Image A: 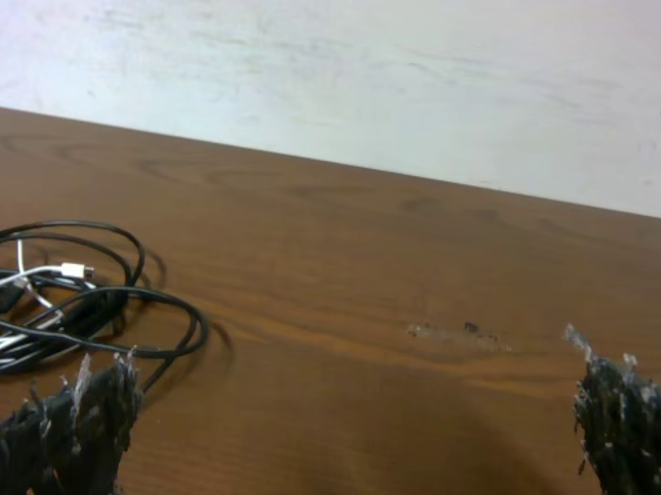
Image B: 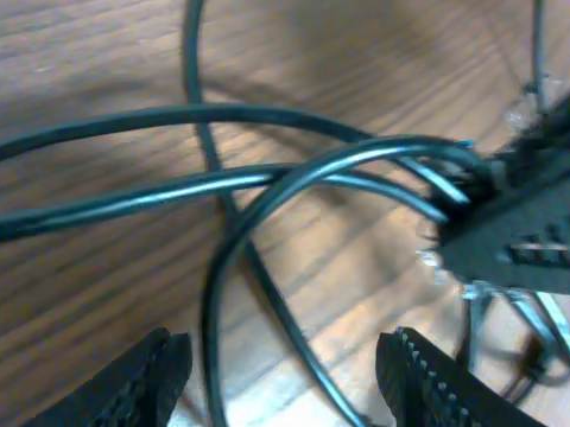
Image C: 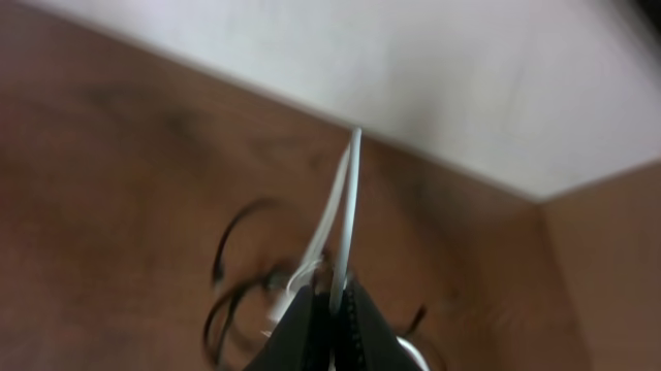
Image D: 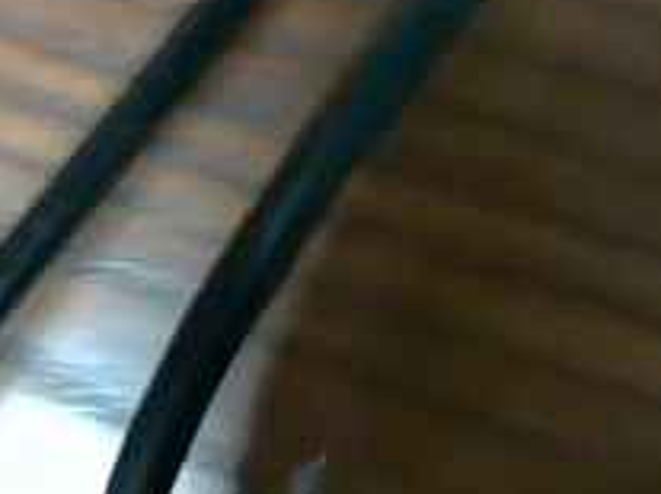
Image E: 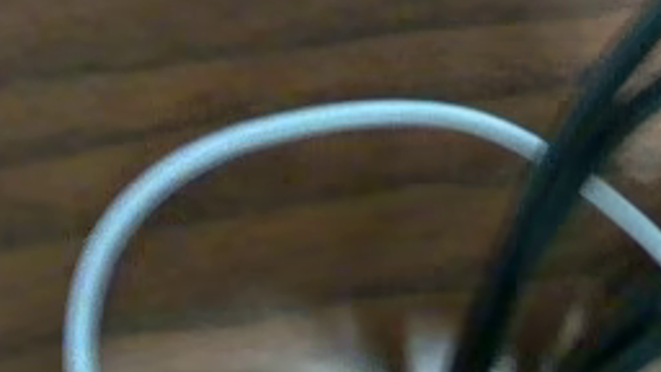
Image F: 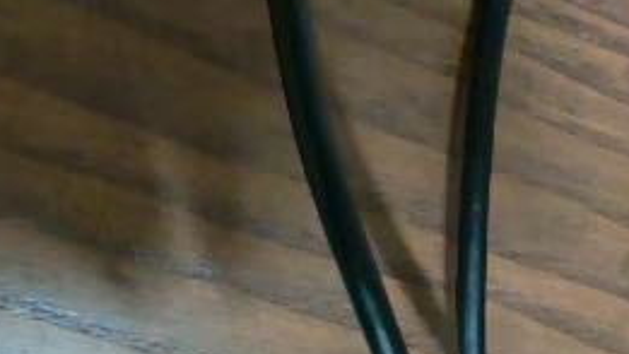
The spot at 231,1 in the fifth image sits 11.3 cm from the camera.
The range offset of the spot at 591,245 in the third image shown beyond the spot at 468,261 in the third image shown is 18.3 cm.
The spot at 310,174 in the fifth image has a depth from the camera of 11.6 cm.
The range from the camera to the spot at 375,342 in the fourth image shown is 10.6 cm.
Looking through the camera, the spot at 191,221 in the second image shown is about 12.7 cm away.
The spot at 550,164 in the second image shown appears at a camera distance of 8.5 cm.
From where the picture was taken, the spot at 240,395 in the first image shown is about 28.8 cm away.
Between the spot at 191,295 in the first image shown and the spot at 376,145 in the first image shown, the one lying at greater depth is the spot at 376,145 in the first image shown.
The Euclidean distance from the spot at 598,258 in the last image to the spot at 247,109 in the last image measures 7.3 cm.
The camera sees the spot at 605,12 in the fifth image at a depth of 11.7 cm.
